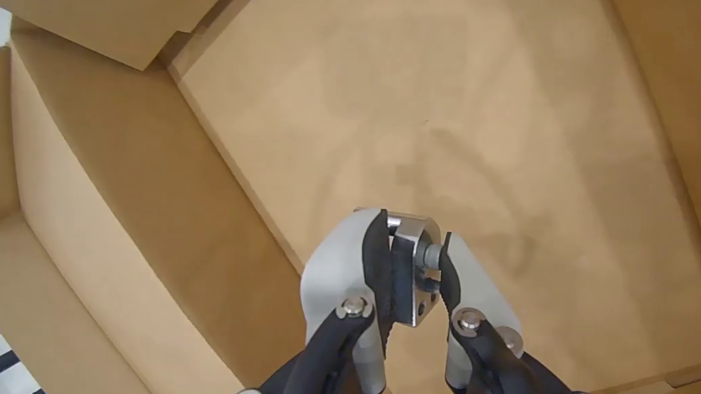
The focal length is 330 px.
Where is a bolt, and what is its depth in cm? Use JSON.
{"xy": [414, 279], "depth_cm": 12.9}
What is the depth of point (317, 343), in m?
0.08
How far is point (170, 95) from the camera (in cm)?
16.6
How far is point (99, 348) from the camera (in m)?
0.27
